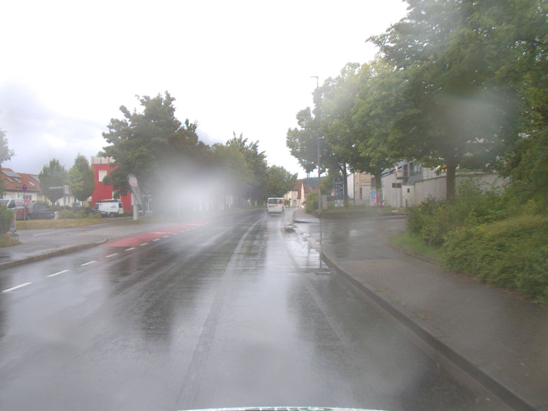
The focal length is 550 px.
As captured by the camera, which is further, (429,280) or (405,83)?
(405,83)

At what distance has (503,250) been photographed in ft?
30.7

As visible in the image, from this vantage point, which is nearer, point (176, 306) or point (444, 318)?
point (444, 318)

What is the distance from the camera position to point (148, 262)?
4056cm

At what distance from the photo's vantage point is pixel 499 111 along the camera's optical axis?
58.3ft

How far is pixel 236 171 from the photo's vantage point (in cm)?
5496

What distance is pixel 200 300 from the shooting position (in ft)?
28.3

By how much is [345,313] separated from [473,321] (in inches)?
71.7

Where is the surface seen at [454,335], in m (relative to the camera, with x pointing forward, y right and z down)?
(5.93, 1.92, 1.31)

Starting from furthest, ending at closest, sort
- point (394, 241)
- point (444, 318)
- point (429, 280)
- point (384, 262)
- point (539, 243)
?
1. point (394, 241)
2. point (384, 262)
3. point (429, 280)
4. point (539, 243)
5. point (444, 318)

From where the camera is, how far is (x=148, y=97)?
42823 millimetres

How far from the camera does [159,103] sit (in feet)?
137

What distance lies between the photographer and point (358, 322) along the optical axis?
7158 millimetres

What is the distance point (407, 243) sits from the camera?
14.9m

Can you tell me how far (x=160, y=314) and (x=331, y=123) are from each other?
109 ft

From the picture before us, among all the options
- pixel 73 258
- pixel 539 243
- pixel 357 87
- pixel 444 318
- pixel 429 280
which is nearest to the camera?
pixel 444 318

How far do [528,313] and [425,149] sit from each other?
11.7m

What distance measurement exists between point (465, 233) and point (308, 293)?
154 inches

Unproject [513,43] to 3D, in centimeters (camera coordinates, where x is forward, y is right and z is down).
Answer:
(700, 300, -194)

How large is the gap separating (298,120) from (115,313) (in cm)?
3725

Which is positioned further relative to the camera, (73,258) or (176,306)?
(73,258)

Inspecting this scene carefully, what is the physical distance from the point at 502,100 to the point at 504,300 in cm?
1041

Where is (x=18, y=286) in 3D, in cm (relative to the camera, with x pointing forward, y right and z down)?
(1005, -469, 141)
